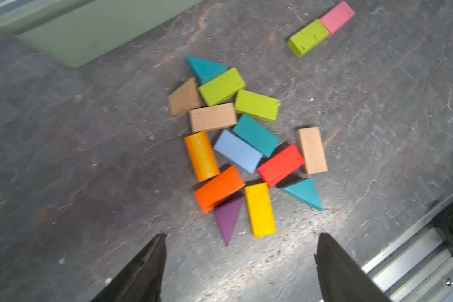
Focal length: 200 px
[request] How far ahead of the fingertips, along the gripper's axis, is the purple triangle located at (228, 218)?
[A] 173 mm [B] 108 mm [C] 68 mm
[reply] [B]
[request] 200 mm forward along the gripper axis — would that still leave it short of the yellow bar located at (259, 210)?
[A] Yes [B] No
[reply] [B]
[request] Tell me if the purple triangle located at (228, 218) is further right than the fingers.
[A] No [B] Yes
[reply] [A]
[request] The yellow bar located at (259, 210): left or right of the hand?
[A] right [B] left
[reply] [A]
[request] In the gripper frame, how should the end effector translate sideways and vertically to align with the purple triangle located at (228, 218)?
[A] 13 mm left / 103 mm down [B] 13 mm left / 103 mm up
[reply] [A]
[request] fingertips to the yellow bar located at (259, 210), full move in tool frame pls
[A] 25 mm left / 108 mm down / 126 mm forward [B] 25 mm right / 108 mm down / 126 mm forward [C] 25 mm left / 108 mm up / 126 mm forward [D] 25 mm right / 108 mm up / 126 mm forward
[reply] [B]
